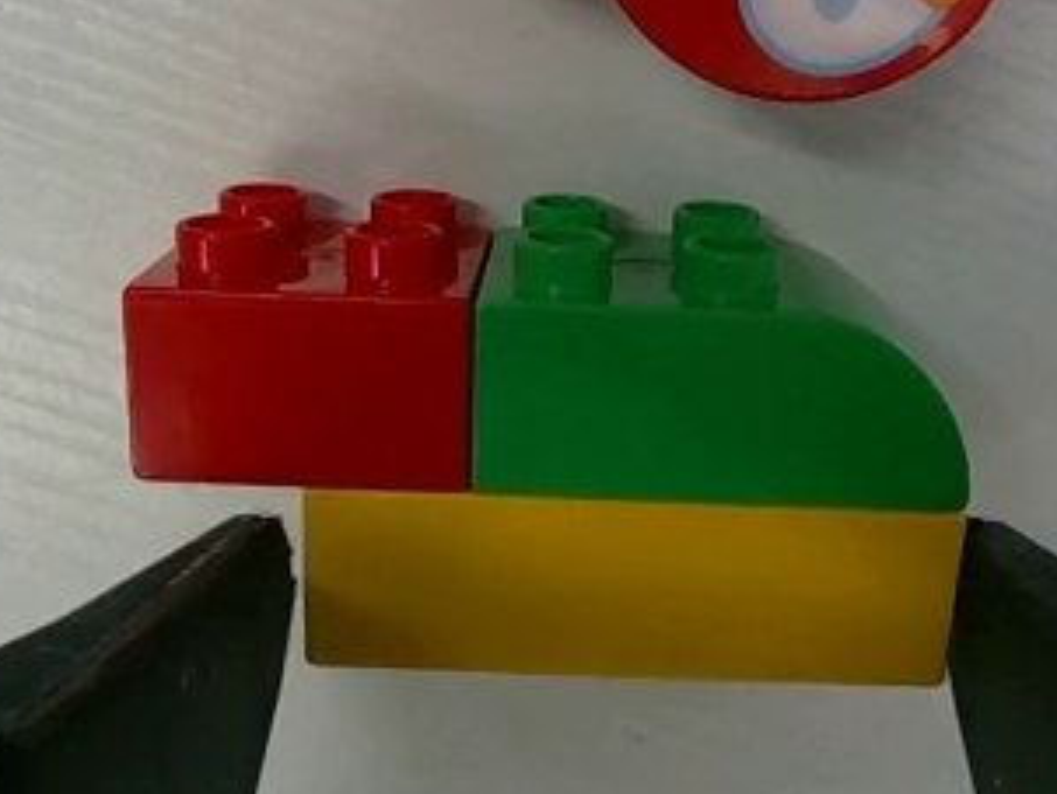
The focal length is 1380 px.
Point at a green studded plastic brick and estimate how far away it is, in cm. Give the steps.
Location: (694, 362)
Edges: (476, 344), (906, 359)
Size in the image = √((906 − 476)² + (359 − 344)²) = 430 px
Physical size ≈ 3.9 cm
Distance from the camera = focal length × physical size / size in the image = 1380 × 3.9 / 430 = 12.5 cm
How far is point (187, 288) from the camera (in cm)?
12.7
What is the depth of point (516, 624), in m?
0.134
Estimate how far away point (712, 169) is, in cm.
15.1
